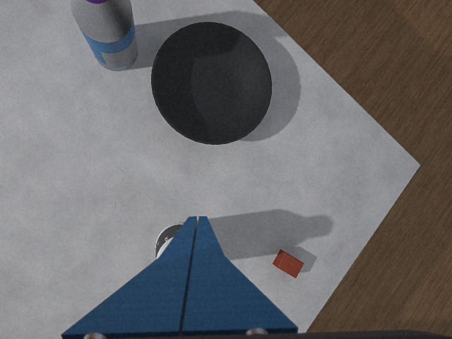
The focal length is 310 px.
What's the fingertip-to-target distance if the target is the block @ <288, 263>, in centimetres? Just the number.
34.3
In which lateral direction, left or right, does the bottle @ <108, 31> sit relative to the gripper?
left
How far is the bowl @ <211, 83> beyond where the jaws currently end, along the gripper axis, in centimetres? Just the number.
33.6
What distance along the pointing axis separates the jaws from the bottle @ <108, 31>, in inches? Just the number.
8.7
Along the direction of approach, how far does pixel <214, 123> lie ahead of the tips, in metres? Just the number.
0.310
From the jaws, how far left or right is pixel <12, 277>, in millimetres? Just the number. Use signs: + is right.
-248
